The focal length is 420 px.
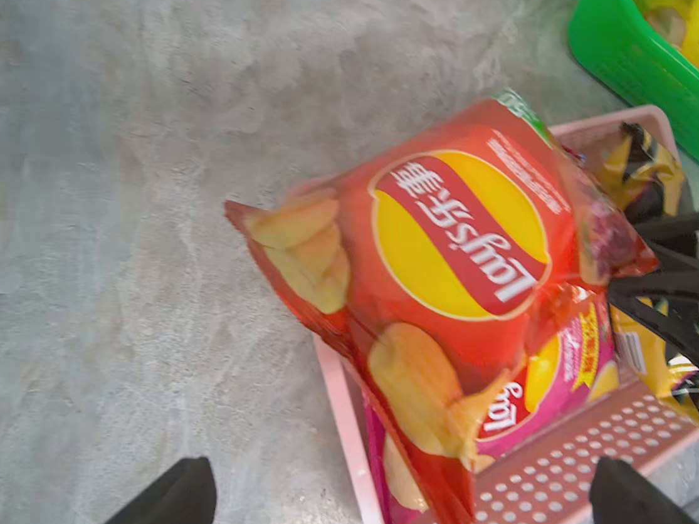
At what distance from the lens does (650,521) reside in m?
0.069

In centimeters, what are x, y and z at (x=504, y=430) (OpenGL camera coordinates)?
(10.0, -10.0, -26.3)

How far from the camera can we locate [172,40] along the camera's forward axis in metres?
0.319

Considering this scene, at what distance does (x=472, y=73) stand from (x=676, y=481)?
1.412 feet

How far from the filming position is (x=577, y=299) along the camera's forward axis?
0.195 m

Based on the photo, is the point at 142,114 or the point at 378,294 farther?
the point at 142,114

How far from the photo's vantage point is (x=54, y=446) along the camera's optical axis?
11.35 inches

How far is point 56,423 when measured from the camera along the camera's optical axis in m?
0.290

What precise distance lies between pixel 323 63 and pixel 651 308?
0.946 feet

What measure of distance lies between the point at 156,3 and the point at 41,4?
0.068m

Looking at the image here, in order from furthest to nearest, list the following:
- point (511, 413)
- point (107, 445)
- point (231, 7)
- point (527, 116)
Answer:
point (231, 7), point (107, 445), point (511, 413), point (527, 116)

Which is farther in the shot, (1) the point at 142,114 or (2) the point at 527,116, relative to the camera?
(1) the point at 142,114

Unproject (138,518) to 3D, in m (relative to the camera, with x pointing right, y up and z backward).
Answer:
(-0.036, -0.042, -0.082)

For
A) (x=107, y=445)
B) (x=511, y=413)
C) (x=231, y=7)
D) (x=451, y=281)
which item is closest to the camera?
(x=451, y=281)

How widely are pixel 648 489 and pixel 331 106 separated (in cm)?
31.9

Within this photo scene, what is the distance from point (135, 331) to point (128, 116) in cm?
13.8

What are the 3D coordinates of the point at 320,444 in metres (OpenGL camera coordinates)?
(-0.019, -0.123, -0.322)

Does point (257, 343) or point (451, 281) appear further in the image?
point (257, 343)

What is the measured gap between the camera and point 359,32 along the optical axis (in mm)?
350

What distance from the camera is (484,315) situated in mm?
166

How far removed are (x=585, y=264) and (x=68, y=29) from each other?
356 millimetres

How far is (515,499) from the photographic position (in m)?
0.299

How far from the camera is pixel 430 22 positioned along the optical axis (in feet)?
1.198
